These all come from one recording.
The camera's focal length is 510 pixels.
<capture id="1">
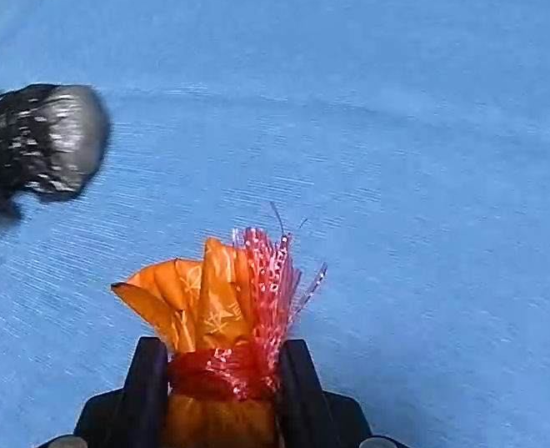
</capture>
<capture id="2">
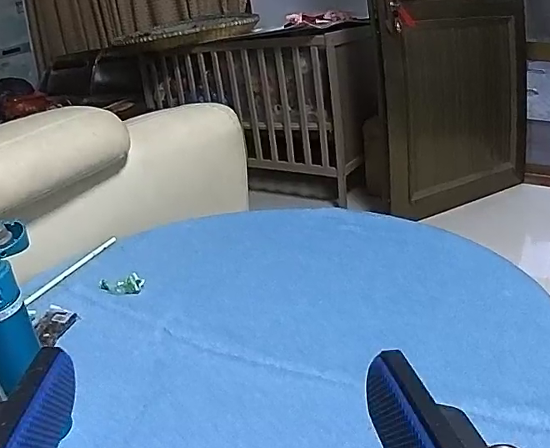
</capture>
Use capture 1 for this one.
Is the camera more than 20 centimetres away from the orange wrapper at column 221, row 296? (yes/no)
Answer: no
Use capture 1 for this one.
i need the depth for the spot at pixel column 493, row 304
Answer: The z-distance from the camera to the spot at pixel column 493, row 304 is 15 centimetres.
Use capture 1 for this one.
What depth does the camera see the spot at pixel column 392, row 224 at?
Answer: The spot at pixel column 392, row 224 is at a depth of 17 centimetres.
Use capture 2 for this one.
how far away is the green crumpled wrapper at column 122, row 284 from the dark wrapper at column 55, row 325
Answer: The distance of the dark wrapper at column 55, row 325 from the green crumpled wrapper at column 122, row 284 is about 14 centimetres.
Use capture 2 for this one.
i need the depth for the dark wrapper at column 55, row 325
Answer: Along the camera's viewing axis, the dark wrapper at column 55, row 325 is 69 centimetres out.
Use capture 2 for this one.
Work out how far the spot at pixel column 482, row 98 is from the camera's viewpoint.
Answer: The distance between the camera and the spot at pixel column 482, row 98 comes out to 226 centimetres.
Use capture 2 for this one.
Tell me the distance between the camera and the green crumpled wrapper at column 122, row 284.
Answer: The green crumpled wrapper at column 122, row 284 lies at roughly 79 centimetres from the camera.
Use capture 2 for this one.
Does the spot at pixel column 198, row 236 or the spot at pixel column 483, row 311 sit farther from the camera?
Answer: Between the spot at pixel column 198, row 236 and the spot at pixel column 483, row 311, the one lying at greater depth is the spot at pixel column 198, row 236.
